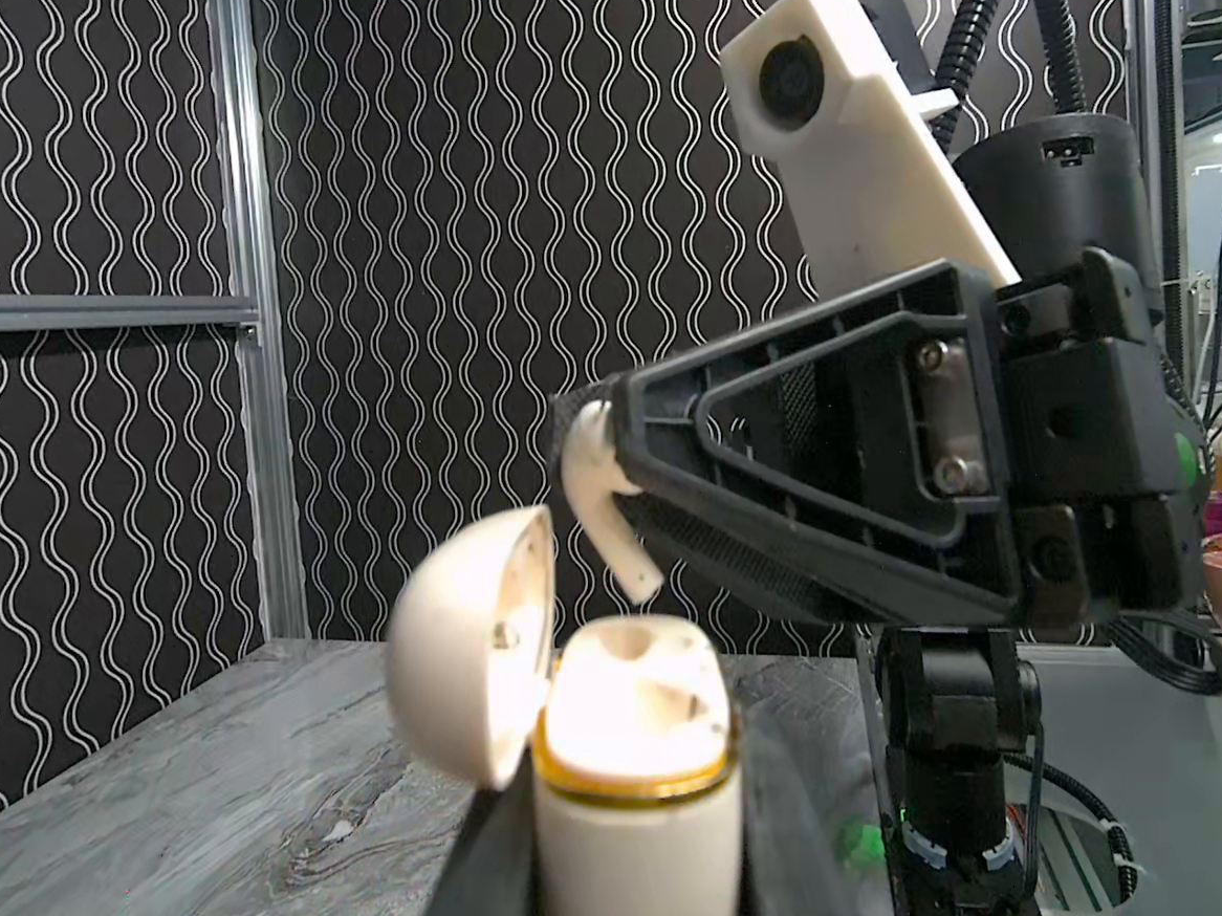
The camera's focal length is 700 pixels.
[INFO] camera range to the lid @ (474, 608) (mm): 79
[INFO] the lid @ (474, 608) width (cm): 1.9
